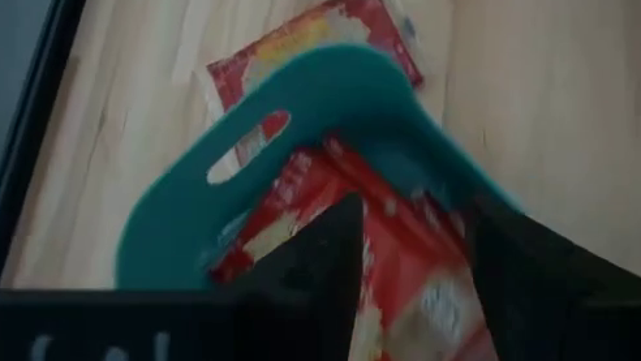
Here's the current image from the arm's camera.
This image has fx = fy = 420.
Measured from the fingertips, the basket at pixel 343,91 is 148 mm away.
